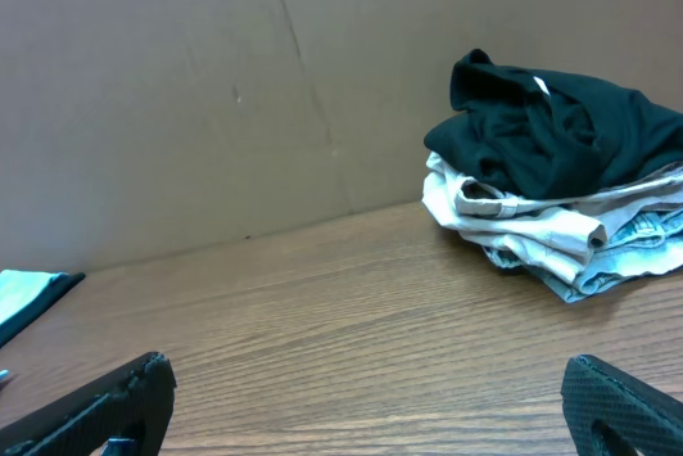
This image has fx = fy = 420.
For the black garment at (x=569, y=143), what's the left/right correction for the gripper? No need to be exact.
16 cm to the right

I need the approach-axis distance from the fingertips to the black garment at (x=569, y=143). No need to be exact.
Approximately 26 cm

